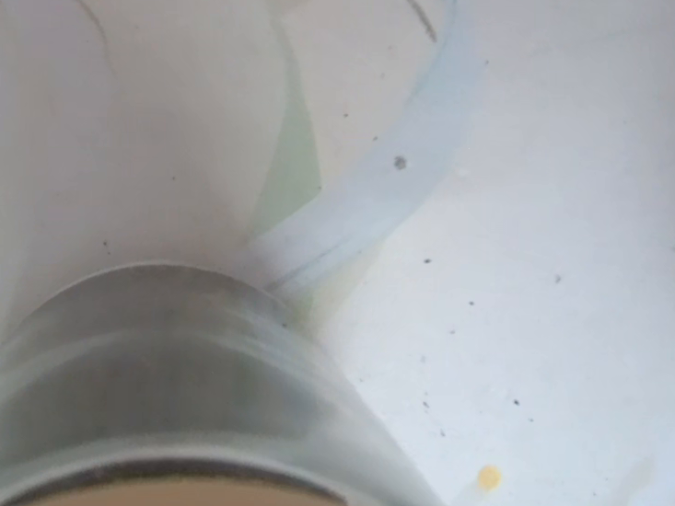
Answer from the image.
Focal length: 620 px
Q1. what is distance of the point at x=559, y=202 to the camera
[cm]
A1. 16.4 centimeters

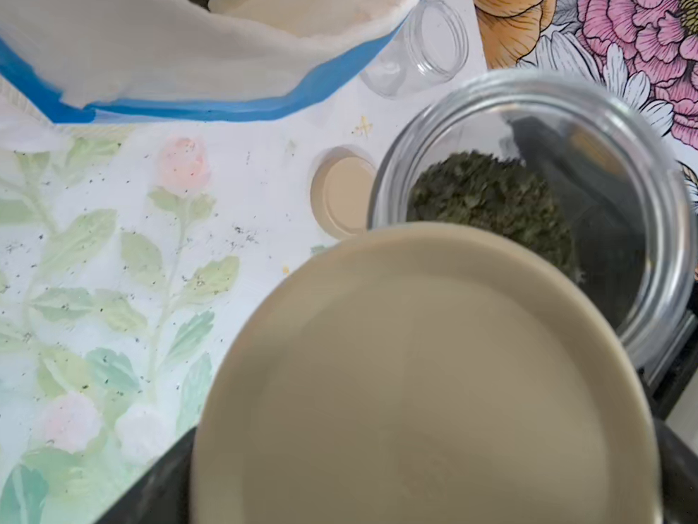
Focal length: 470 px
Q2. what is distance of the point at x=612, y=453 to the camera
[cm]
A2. 7.7 centimeters

